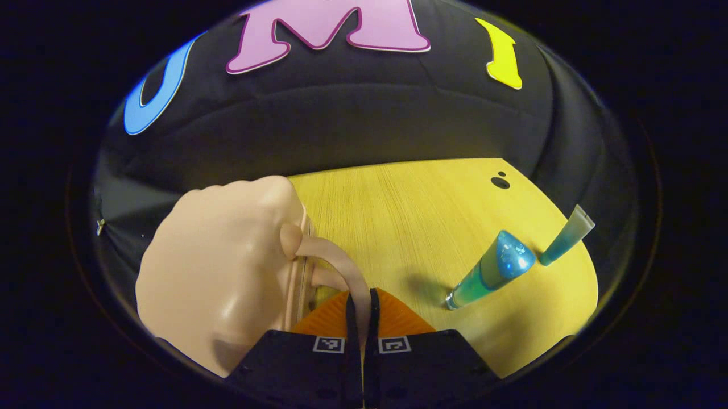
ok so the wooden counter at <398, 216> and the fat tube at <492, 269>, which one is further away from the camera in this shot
wooden counter
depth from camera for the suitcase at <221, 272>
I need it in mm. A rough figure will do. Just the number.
92
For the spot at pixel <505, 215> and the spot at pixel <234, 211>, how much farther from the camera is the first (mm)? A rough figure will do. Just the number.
168
